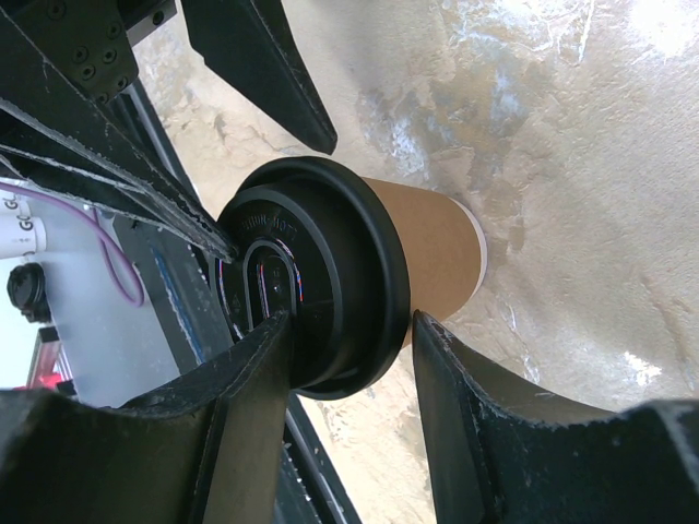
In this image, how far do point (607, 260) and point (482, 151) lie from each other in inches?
2.88

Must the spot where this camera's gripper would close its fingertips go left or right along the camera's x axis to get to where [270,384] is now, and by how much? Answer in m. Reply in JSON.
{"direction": "left", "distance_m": 0.021}

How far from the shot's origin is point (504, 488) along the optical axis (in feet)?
0.205

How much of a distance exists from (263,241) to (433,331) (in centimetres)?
6.2

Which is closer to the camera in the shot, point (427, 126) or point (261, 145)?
point (427, 126)

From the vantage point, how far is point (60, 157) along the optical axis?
0.437 feet

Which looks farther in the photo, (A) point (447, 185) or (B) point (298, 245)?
(A) point (447, 185)

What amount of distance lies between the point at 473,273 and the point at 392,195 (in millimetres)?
60

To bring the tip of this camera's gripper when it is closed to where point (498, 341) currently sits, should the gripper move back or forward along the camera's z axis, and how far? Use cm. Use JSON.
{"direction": "forward", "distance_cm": 5.9}

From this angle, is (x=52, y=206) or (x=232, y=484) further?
(x=52, y=206)

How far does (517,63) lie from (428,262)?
0.104m

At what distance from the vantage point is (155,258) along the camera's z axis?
0.444 meters

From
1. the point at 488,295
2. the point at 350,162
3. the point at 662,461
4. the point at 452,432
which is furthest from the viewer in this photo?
the point at 350,162

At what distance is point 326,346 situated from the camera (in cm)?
13.5

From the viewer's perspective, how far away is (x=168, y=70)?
391 millimetres

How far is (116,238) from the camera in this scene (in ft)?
1.690

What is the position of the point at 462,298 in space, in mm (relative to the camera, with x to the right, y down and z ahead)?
(45, 13, 186)

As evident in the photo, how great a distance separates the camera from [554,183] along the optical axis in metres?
0.182

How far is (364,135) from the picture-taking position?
0.814ft

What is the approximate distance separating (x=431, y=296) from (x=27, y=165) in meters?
0.148

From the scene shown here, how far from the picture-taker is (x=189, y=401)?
0.240ft

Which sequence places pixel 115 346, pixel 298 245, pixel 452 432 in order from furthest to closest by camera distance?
pixel 115 346
pixel 298 245
pixel 452 432

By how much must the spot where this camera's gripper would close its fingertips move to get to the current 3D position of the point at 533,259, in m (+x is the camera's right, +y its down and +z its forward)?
(0.080, -0.022, 0.043)

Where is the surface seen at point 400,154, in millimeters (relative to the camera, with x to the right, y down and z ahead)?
(23, -62, 233)

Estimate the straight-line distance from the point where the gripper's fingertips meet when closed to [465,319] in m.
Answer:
0.090

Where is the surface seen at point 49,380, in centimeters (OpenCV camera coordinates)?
(-59.3, 21.5, 81.5)

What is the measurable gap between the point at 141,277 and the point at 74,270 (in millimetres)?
254
